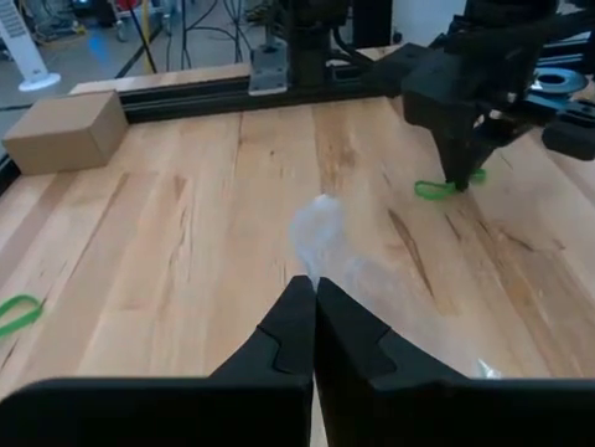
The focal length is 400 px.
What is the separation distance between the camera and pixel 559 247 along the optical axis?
310 millimetres

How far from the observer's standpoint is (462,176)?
351 millimetres

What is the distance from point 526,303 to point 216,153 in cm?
33.8

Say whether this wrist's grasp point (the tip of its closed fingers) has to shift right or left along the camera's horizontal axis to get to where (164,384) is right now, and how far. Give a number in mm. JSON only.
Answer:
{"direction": "left", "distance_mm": 16}

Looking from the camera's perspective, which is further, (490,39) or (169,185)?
(169,185)

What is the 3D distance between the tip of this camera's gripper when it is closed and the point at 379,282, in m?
0.20

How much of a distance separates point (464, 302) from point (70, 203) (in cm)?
39.0

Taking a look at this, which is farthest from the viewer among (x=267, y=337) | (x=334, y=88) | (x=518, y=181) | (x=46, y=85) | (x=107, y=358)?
(x=46, y=85)

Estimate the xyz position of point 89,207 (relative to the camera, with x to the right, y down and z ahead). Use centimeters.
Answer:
(-21.5, -1.6, 40.5)

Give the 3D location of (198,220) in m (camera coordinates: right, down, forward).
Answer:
(-0.093, -0.003, 0.373)

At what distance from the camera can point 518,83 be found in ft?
0.95

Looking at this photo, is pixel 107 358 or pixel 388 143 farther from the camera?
pixel 388 143

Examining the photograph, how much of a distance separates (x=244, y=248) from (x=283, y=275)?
4.6 centimetres

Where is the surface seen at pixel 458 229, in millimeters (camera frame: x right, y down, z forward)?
(131, 5, 334)

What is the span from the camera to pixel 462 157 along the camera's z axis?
0.34 metres

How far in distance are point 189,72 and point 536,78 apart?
1.574ft

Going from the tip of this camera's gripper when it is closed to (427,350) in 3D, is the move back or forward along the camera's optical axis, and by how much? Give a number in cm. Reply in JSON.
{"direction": "forward", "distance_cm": 14.6}

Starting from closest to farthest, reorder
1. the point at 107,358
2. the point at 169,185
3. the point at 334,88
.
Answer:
the point at 107,358 < the point at 169,185 < the point at 334,88

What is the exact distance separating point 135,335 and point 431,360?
0.866ft

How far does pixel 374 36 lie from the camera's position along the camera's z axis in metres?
0.88

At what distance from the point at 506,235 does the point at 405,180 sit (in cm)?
10.3

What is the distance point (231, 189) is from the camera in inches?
15.96

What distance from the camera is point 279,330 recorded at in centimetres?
7.2

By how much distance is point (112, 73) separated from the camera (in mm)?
2842

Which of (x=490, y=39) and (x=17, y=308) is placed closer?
(x=490, y=39)

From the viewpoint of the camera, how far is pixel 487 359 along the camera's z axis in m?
0.25

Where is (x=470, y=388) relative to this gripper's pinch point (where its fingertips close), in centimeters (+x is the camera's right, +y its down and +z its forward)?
(1.0, -0.6, -7.4)
